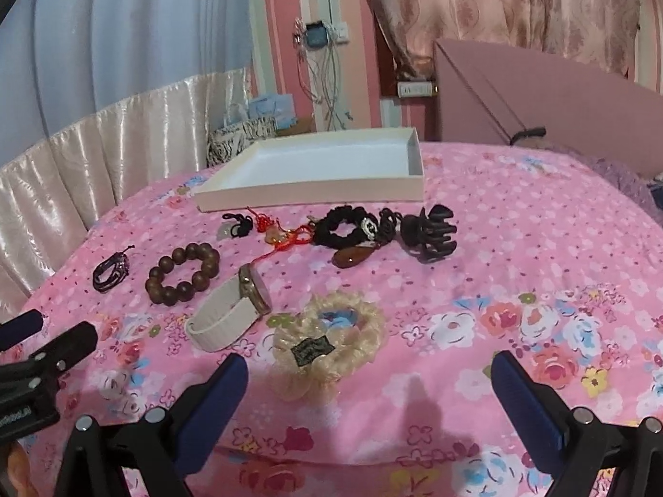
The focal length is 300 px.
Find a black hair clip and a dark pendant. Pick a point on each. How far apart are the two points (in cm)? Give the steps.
Black hair clip: pixel (427, 234), depth ≈ 25.4 cm
Dark pendant: pixel (347, 257), depth ≈ 27.2 cm
Gap across the image ≈ 7.4 cm
Depth gap = 27.2 - 25.4 = 1.8 cm
Straight-line distance = sqrt(gap across the image^2 + depth gap^2) = sqrt(7.4^2 + 1.8^2) = 7.6 cm
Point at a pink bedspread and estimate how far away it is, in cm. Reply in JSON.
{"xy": [413, 474], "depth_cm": 12.4}
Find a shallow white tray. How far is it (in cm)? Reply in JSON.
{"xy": [360, 164], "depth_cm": 46.3}
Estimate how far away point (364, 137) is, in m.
0.53
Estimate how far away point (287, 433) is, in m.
0.15
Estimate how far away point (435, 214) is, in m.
0.26
